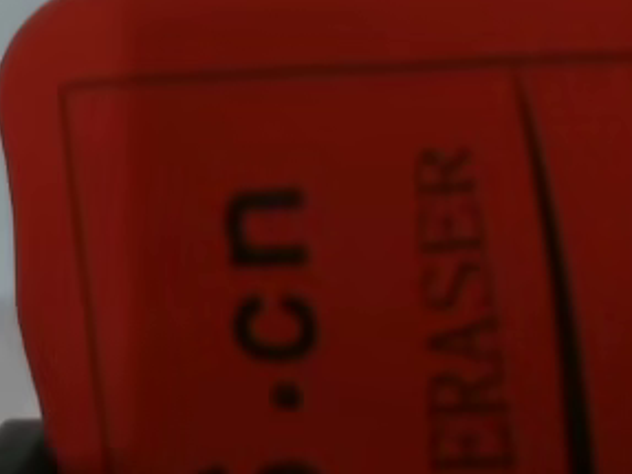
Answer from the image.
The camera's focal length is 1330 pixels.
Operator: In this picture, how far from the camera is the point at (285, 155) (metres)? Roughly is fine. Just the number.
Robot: 0.09
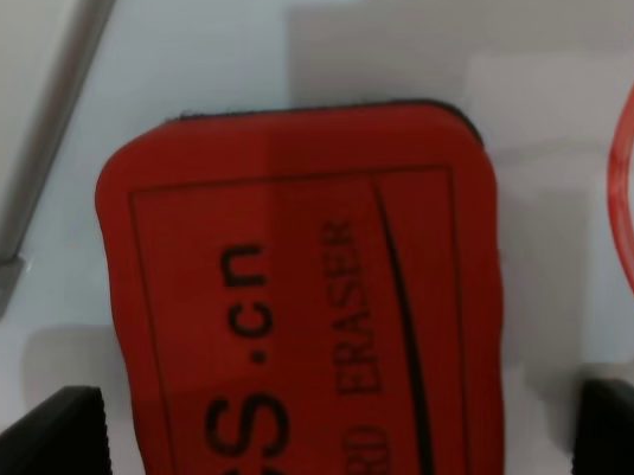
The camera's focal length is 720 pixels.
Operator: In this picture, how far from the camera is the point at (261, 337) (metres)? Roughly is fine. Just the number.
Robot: 0.10
